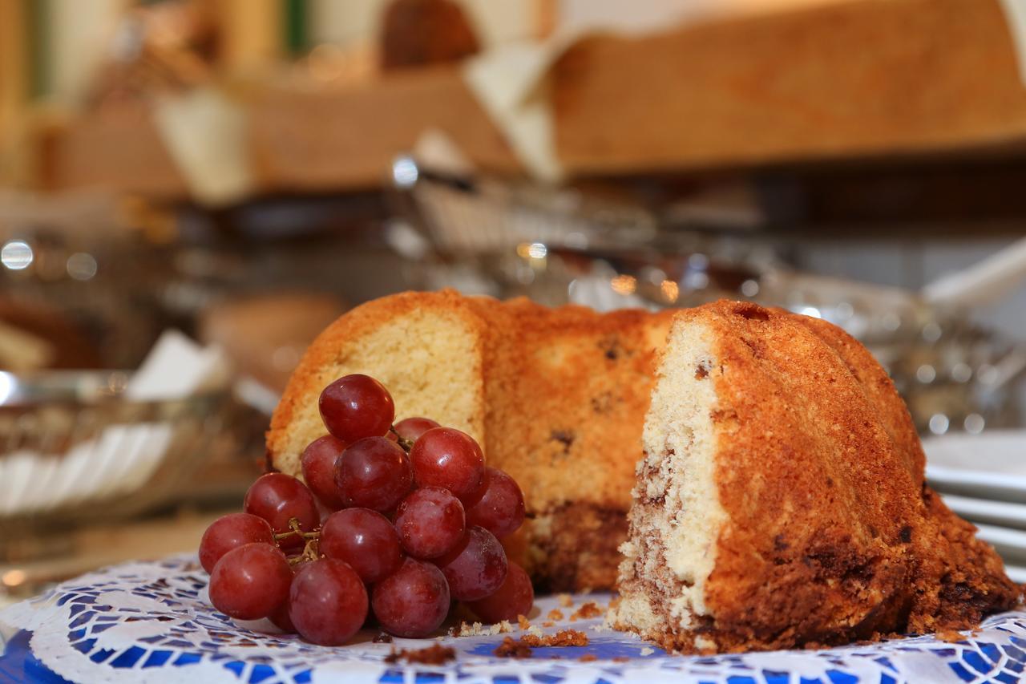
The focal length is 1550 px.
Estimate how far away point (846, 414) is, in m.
0.471
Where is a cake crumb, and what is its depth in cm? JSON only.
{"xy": [539, 641], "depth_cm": 45.1}
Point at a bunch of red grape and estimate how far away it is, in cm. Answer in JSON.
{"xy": [372, 529], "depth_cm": 45.9}
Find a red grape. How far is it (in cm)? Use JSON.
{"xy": [362, 542], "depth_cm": 45.7}
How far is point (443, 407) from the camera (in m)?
0.540
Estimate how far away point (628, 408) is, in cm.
56.8
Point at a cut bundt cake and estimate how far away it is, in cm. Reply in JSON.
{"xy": [788, 499], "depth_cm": 44.3}
